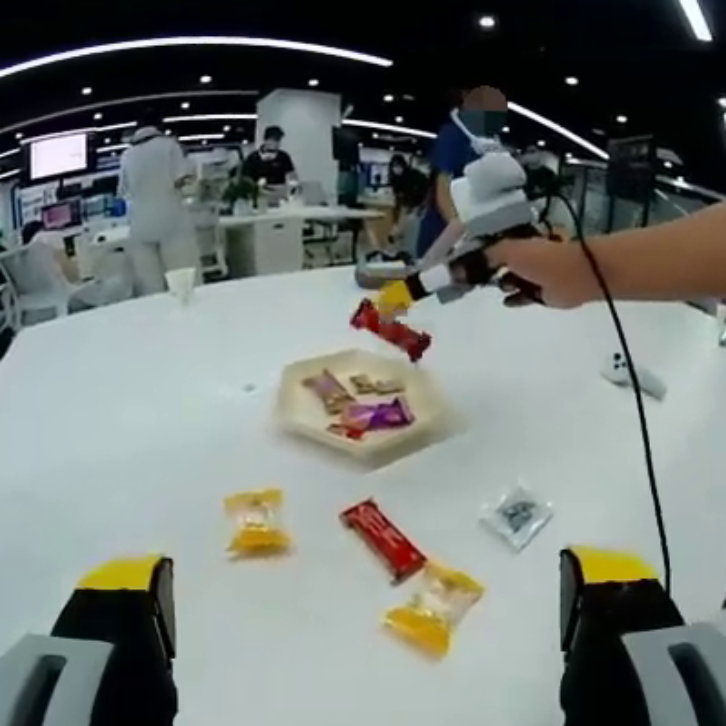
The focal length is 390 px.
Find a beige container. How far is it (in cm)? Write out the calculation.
Location: (293, 388)
Opposite edges: (284, 368), (437, 437)
Span in pixels = sqrt((437 - 284)^2 + (437 - 368)^2) = 168 px
Real span: about 21.8 cm
Distance = focal length * real span / span in pixels = 390 * 21.8 / 168 = 50.6 cm
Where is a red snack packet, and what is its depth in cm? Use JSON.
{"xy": [388, 328], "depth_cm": 42.4}
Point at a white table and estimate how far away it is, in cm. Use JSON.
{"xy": [95, 457], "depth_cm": 36.6}
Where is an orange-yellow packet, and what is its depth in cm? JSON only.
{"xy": [435, 606], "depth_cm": 23.4}
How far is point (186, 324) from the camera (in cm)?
71.8
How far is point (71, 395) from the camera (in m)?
0.47
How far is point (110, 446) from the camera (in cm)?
38.5
